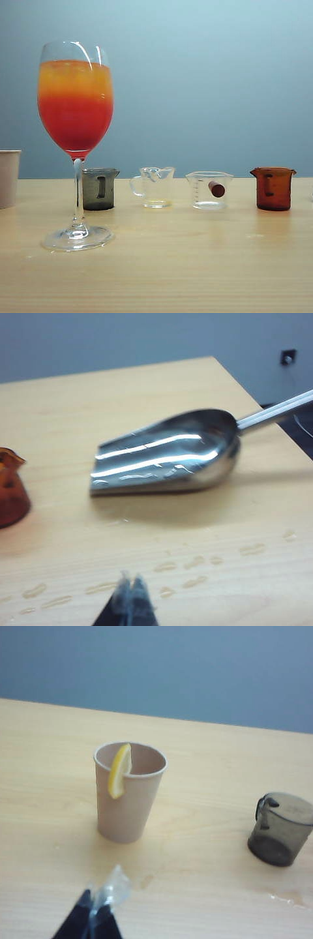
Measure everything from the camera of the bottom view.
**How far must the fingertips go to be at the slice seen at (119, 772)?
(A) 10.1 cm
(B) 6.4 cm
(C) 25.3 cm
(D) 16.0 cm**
(D) 16.0 cm

